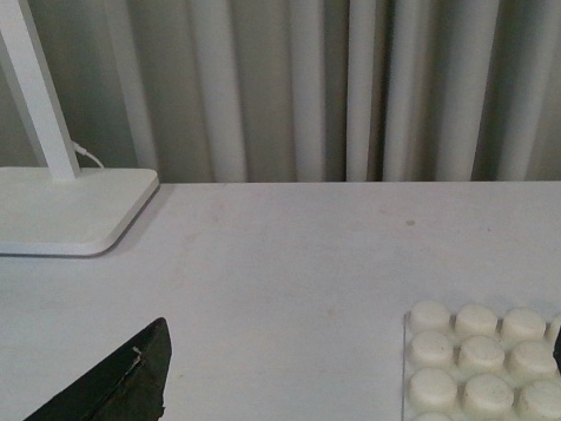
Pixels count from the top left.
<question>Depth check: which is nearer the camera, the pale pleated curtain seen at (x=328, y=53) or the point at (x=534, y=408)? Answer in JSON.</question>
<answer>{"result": "point at (x=534, y=408)"}</answer>
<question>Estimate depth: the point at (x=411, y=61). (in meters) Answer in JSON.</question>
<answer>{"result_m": 0.492}</answer>
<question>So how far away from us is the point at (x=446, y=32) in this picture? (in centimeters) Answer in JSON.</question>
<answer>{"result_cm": 49.9}</answer>
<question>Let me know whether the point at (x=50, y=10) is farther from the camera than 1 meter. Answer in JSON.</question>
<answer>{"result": false}</answer>
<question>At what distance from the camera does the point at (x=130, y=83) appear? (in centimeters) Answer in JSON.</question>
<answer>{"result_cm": 54.6}</answer>
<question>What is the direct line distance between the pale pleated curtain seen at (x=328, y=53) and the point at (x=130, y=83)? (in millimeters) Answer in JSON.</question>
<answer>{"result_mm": 225}</answer>
